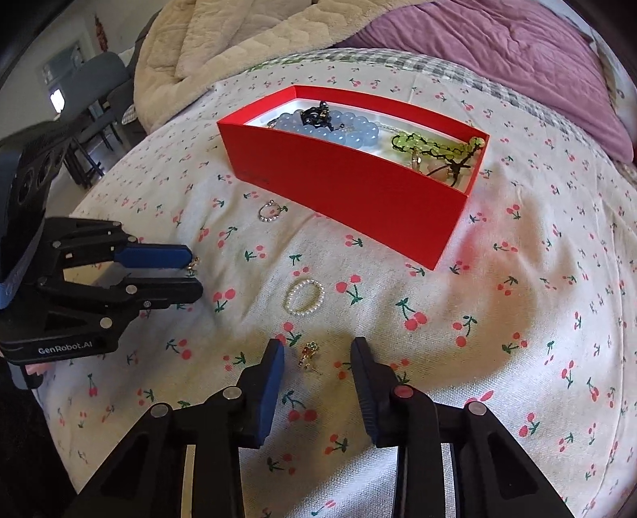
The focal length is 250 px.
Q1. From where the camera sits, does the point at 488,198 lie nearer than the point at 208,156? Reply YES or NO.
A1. YES

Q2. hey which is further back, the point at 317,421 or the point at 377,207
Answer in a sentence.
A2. That's the point at 377,207.

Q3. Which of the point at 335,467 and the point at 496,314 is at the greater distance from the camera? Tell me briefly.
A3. The point at 496,314, by depth.

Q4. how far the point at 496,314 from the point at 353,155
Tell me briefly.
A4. 4.2 in or so.

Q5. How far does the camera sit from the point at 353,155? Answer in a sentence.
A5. That's 4.4 in.

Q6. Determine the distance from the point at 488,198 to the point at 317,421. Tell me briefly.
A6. Just about 7.6 in.

